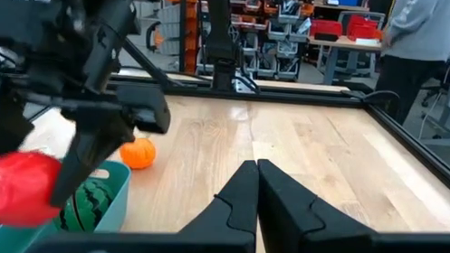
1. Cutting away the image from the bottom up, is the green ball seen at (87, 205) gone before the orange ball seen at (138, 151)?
yes
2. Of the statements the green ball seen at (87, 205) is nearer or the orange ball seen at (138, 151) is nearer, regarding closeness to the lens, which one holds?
the green ball is nearer
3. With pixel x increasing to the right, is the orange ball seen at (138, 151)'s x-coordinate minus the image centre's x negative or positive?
negative
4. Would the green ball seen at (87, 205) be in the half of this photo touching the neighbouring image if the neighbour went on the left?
yes
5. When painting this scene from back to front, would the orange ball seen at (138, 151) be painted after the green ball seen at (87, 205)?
no
